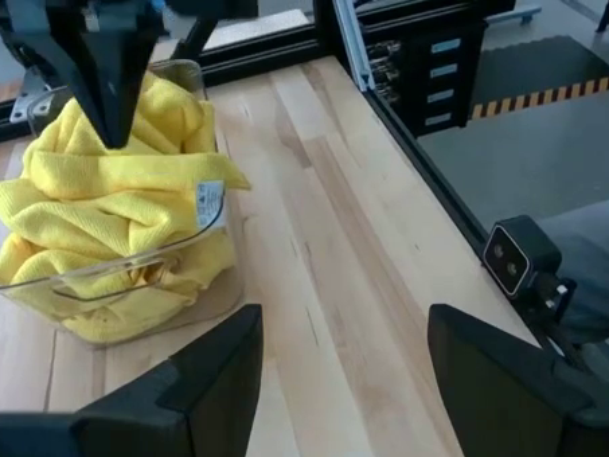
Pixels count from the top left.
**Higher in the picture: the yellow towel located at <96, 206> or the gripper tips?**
the yellow towel located at <96, 206>

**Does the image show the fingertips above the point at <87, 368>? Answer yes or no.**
yes

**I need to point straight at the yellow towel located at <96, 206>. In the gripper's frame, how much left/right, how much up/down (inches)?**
left by 6.3 inches and down by 0.9 inches

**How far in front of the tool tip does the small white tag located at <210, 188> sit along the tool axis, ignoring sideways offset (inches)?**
7.9 inches

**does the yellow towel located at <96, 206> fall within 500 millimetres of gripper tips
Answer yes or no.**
yes

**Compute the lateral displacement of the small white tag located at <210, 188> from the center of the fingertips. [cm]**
left by 7.8 centimetres

